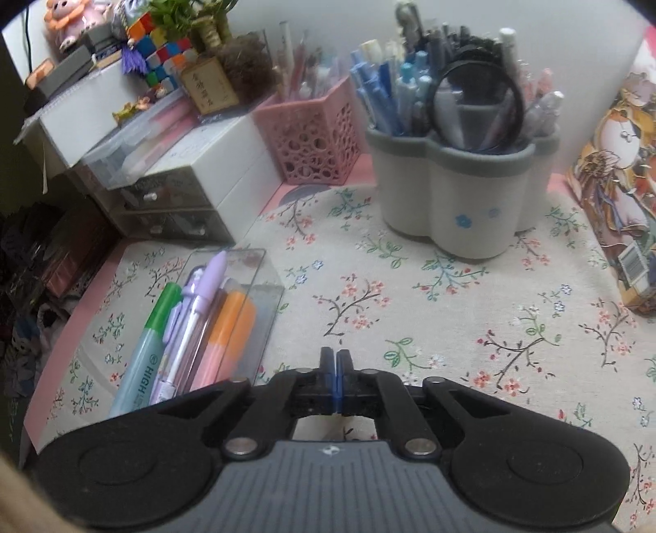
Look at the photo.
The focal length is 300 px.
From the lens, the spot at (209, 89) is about 0.231m away.
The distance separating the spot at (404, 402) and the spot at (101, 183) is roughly 0.351m.
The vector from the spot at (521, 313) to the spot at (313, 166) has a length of 0.235m.
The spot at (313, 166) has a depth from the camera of 0.296m.
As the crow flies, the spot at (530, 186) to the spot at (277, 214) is 0.213m.
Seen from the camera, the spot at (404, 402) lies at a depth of 0.076m.
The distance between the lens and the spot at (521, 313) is 0.177m.
